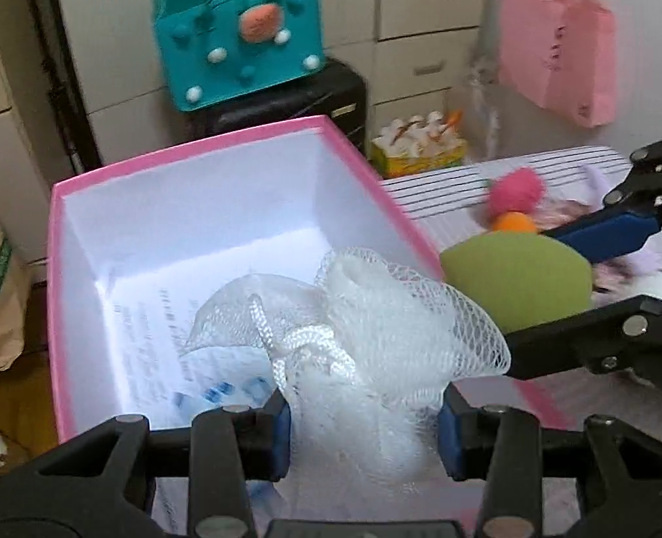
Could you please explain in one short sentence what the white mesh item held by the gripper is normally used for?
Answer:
It is normally used to lather soap and scrub the body when washing.
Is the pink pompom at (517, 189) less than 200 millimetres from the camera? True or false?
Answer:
false
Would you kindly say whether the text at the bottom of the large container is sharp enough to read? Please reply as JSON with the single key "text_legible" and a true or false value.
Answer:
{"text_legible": false}
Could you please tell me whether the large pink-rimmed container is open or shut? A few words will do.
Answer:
It is open.
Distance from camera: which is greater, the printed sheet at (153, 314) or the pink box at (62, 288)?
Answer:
the printed sheet
